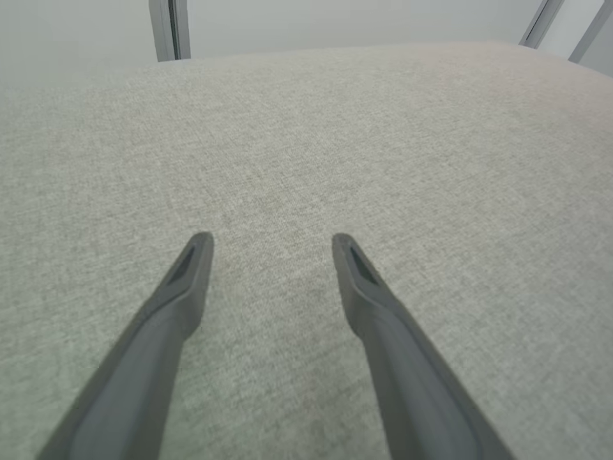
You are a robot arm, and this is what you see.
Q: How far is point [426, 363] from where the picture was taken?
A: I'd estimate 6.4 cm.
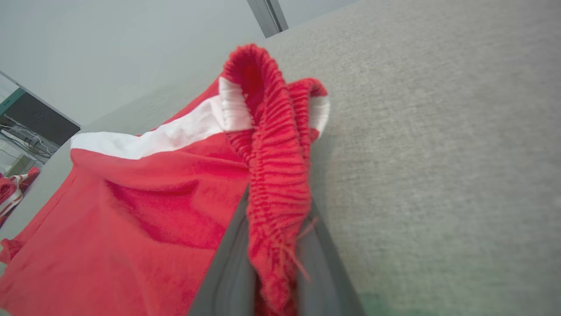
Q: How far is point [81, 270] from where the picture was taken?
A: I'd estimate 12.9 cm.
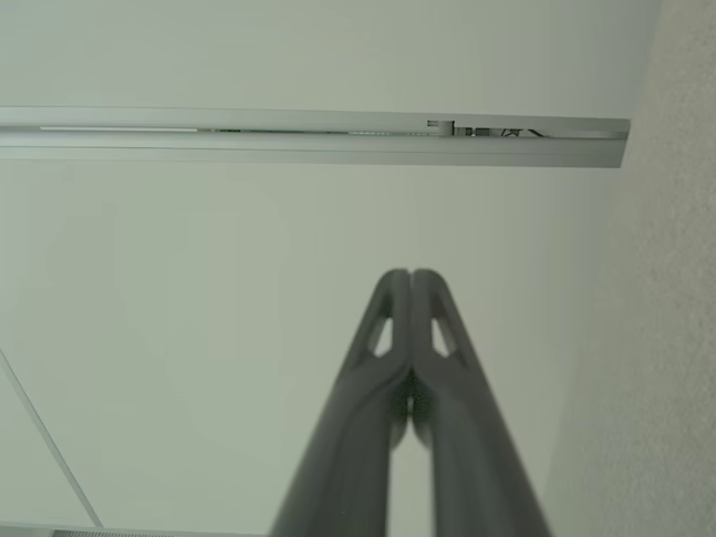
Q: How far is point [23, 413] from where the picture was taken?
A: I'd estimate 112.4 cm.
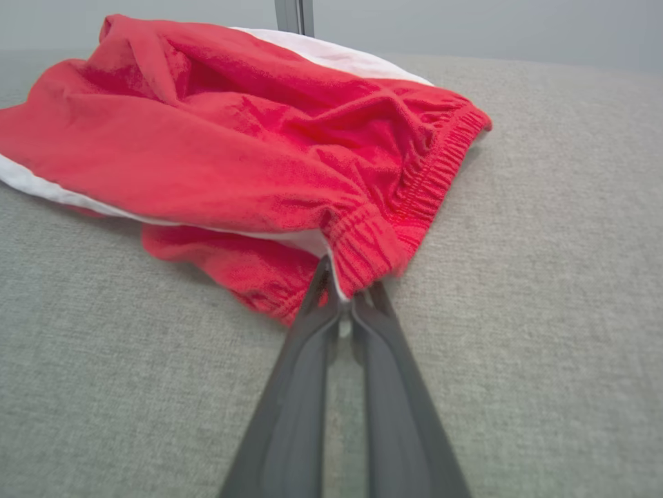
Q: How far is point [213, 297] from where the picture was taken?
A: I'd estimate 13.9 cm.
